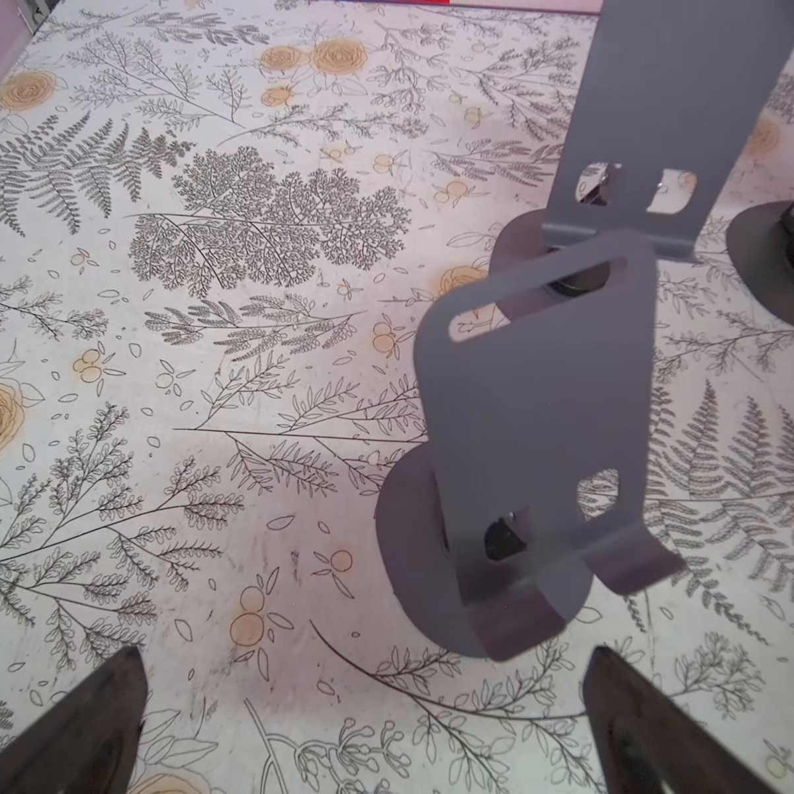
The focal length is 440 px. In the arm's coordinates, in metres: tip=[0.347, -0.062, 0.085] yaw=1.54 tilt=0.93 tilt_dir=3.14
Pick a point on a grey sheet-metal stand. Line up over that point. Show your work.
Grey sheet-metal stand: pixel (538, 392)
Spot straight below the gripper: (370, 666)
Gap right in the picture ≈ 0.040 m
Gap up in the picture ≈ 0.053 m
Picture right, in the arm's axes = (cos(yaw), sin(yaw)) = (cos(1.54), sin(1.54)) = (0.031, 1.000)
Picture up, in the arm's axes = (-sin(yaw), cos(yaw)) = (-1.000, 0.031)
Move = gap right · picture right + gap up · picture up = 0.040 · (0.031, 1.000) + 0.053 · (-1.000, 0.031) = (-0.052, 0.042) m
New position = tip + move = (0.347, -0.062) + (-0.052, 0.042) = (0.295, -0.020) m
Distance to move = √((-0.052)² + 0.042²) = 0.067 m
Lined up already (within 0.02 m)? 0.067 ≥ 0.02, so no
